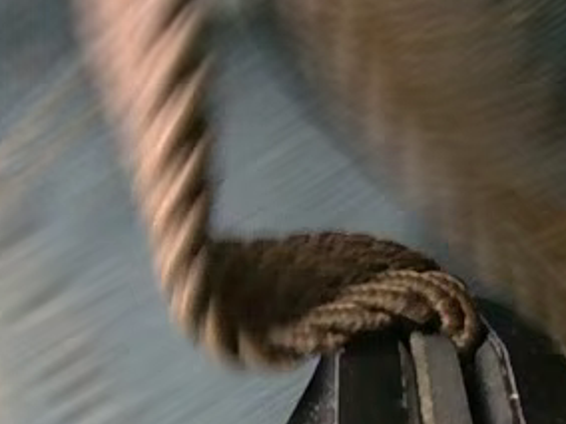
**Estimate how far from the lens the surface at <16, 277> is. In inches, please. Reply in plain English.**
The estimated depth of the surface at <16, 277> from the camera is 6.6 in.

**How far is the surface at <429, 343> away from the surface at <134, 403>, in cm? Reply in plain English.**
Measured point to point, the surface at <429, 343> and the surface at <134, 403> are 9.0 cm apart.

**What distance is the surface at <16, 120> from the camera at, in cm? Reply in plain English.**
The distance from the camera to the surface at <16, 120> is 16.6 cm.

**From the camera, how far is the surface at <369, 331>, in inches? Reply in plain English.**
The surface at <369, 331> sits 3.0 in from the camera.

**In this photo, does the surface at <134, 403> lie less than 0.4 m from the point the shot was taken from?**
yes

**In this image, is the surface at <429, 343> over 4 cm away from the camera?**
yes

